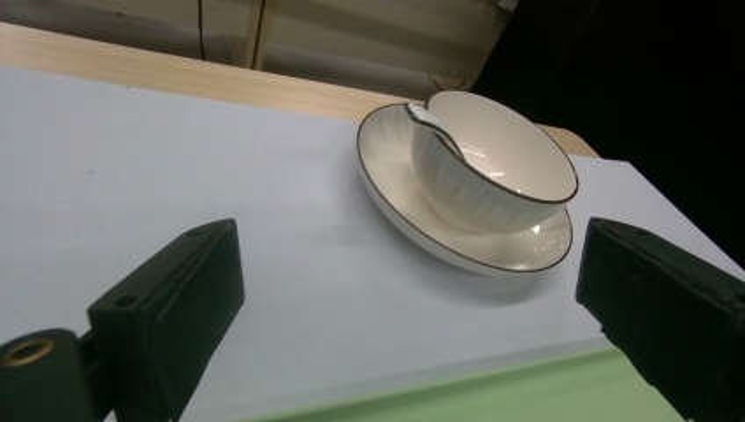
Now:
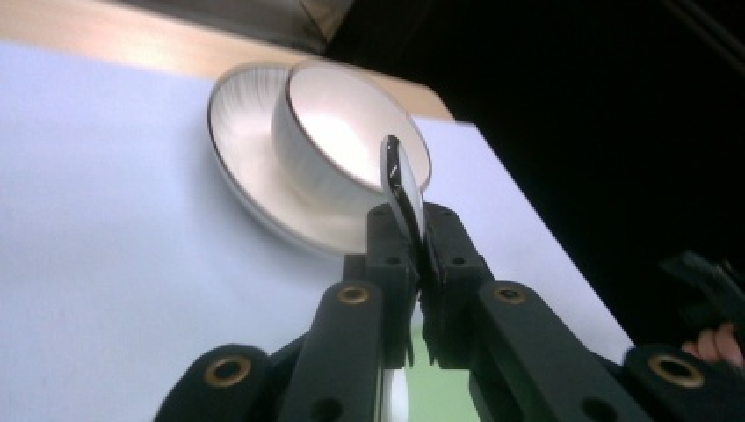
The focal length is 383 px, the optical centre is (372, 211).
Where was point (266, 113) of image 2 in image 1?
[405, 142]
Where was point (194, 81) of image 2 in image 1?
[345, 122]
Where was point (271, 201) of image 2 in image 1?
[411, 219]
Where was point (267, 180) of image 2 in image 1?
[409, 202]
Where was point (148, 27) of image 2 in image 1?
[311, 89]
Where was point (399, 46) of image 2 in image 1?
[535, 98]
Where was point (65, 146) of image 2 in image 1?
[251, 170]
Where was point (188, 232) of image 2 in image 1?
[339, 240]
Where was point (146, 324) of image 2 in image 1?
[303, 312]
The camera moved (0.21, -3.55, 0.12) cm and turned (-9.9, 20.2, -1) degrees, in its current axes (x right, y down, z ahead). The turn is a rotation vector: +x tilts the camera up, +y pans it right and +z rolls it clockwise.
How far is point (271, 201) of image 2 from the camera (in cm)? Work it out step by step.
Match in image 1: (411, 219)
Lens distortion: small
Corrected for the turn = (411, 219) rotated by (9.9, -20.2, 1) degrees = (274, 150)
Disparity in y = 150 - 201 = -51 px
Pixels from centre = 150 - 211 = -61 px
Depth = (focal length × move down - pixels from centre × move ahead) / disparity = (383 × (-3.55) - (-61) × 0.12) / (-51) = (-1359.65 - (-7.32)) / (-51) = -1352.33 / (-51) = 26.5 cm
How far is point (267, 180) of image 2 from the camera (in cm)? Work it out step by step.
Match in image 1: (409, 202)
Lens distortion: small
Corrected for the turn = (409, 202) rotated by (9.9, -20.2, 1) degrees = (271, 132)
Disparity in y = 132 - 180 = -48 px
Pixels from centre = 132 - 211 = -79 px
Depth = (focal length × move down - pixels from centre × move ahead) / disparity = (383 × (-3.55) - (-79) × 0.12) / (-48) = (-1359.65 - (-9.48)) / (-48) = -1350.17 / (-48) = 28.1 cm
